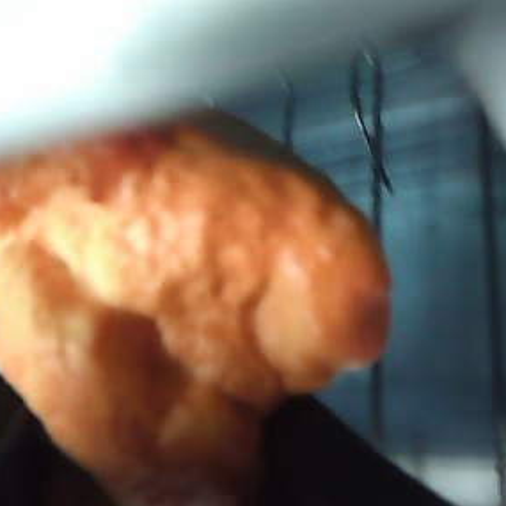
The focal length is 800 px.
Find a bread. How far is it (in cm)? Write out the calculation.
Position in the image: (180, 279)
Edges: (40, 417), (297, 161)
Span in pixels = sqrt((297 - 40)^2 + (417 - 161)^2) = 363 px
Real span: about 3.9 cm
Distance from the camera = focal length * real span / span in pixels = 800 * 3.9 / 363 = 8.6 cm
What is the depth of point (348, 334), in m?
0.08
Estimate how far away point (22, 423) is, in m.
0.09
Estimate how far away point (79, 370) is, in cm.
8.0
